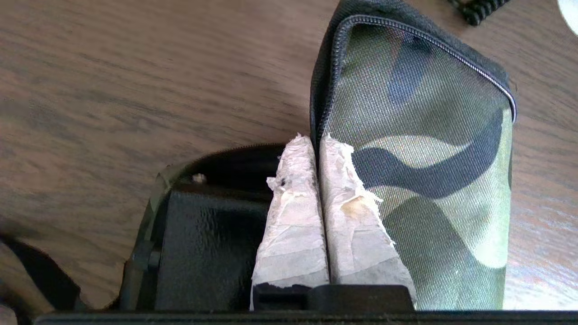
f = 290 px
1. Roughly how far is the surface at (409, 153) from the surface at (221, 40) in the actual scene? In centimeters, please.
approx 21.2 centimeters
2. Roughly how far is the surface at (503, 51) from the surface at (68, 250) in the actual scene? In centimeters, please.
approx 48.3 centimeters
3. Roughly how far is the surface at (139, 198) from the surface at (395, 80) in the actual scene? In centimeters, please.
approx 25.1 centimeters
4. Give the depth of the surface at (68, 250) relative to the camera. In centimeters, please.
Looks like 27.9 centimeters.
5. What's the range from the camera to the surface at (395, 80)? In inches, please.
Depth: 5.9 inches.
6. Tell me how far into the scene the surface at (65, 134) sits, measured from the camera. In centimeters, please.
That's 27.5 centimeters.
